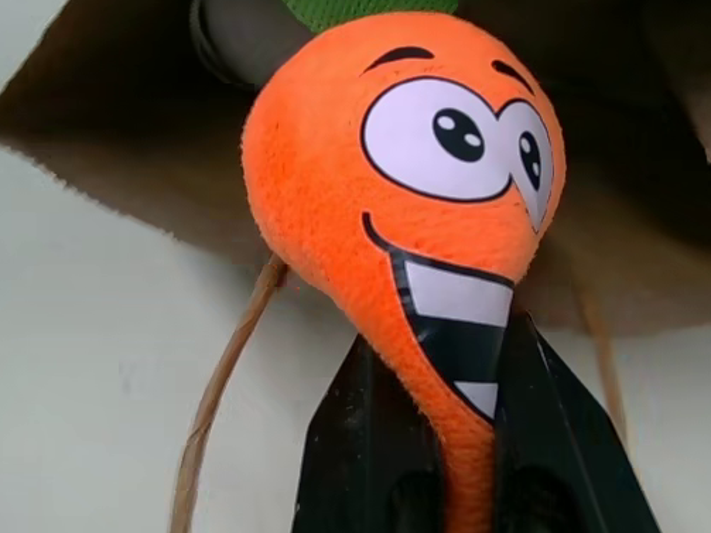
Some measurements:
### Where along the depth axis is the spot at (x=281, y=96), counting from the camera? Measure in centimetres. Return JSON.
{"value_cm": 8.6}

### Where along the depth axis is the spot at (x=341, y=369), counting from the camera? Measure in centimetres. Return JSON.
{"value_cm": 7.5}

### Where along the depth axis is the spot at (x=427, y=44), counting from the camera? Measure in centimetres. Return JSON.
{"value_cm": 8.6}

